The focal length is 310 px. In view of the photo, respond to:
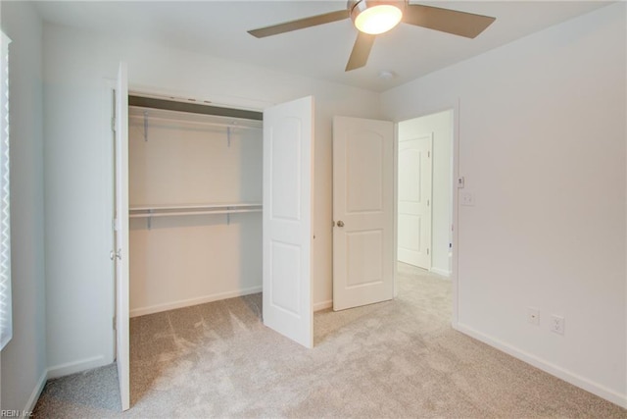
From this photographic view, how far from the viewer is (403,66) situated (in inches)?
113

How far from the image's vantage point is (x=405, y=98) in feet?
11.0

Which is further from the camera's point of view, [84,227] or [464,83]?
[464,83]

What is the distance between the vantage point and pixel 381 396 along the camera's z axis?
6.30ft

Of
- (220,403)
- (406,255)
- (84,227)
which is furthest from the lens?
(406,255)

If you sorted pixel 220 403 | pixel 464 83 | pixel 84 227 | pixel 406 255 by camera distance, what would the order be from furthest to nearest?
pixel 406 255, pixel 464 83, pixel 84 227, pixel 220 403

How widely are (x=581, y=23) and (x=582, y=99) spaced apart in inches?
19.2

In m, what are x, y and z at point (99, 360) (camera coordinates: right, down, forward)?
(-1.56, 1.10, 2.29)

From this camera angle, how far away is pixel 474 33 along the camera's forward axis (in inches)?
63.2

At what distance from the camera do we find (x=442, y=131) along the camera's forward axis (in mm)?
4594

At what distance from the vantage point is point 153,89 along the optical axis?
8.11 feet

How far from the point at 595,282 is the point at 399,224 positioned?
340 centimetres

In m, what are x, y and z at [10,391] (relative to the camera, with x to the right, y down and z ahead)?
(-1.51, 0.90, 1.56)

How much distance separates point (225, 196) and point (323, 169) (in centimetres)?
118

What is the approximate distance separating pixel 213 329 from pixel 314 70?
8.47ft

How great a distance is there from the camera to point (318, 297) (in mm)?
3326

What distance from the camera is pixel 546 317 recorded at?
2.23m

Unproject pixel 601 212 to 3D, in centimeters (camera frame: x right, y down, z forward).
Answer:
(178, 2, 194)

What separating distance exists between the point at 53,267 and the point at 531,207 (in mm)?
3389

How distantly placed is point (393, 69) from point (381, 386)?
8.66 ft

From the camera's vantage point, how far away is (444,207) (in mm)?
4613

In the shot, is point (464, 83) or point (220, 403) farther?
point (464, 83)

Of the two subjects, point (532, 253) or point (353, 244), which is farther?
point (353, 244)
